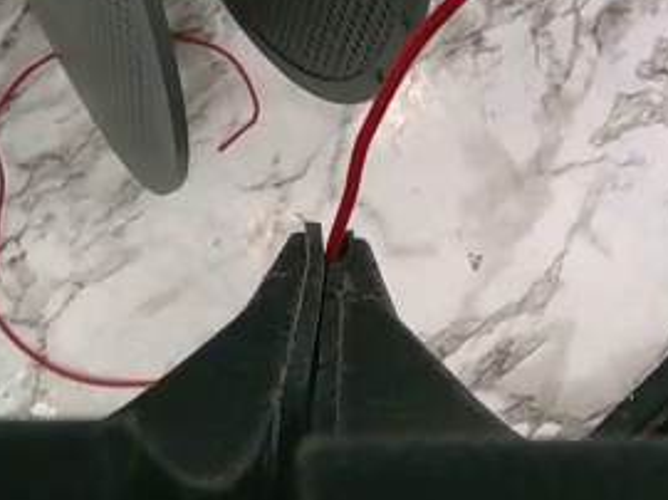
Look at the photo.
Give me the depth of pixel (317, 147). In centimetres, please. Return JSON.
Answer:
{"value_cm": 39.4}
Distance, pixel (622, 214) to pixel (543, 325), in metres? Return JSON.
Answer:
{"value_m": 0.066}
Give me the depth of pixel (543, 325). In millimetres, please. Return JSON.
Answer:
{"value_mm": 450}
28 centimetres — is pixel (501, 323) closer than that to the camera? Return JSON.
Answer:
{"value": false}
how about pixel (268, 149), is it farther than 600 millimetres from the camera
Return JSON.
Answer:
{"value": false}
